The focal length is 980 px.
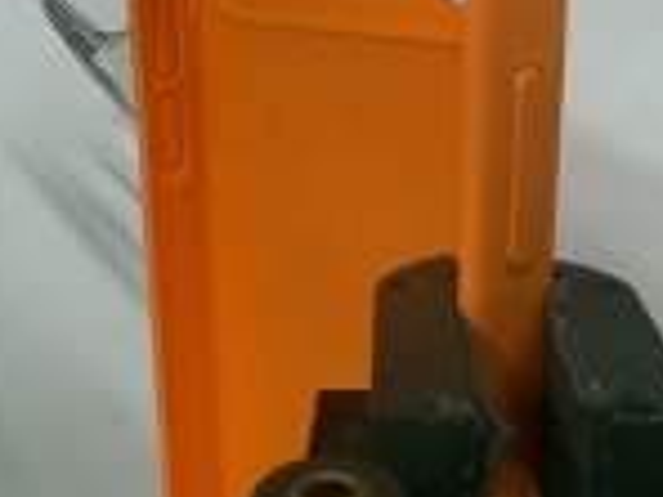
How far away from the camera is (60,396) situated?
0.280 m

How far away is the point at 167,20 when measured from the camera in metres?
0.128

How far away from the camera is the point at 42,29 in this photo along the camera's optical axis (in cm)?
41.6

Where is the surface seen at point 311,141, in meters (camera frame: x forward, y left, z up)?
(0.118, 0.002, 0.013)

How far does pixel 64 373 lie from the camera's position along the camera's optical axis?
0.937 feet

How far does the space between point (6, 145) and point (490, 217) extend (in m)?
0.319

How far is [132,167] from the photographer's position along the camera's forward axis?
33.7 cm

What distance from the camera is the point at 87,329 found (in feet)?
0.965

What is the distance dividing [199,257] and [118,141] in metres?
0.211

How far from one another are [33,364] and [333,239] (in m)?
0.194

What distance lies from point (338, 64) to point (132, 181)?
23.5 centimetres

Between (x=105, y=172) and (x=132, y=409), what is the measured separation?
0.338 feet

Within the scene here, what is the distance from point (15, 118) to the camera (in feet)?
1.251

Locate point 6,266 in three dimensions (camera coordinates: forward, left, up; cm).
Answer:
(32.7, 10.5, -0.6)

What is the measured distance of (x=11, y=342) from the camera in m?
0.302

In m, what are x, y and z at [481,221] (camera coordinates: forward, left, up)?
(0.084, -0.013, 0.002)

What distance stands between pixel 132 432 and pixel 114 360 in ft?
0.089

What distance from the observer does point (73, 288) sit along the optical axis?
0.308 metres
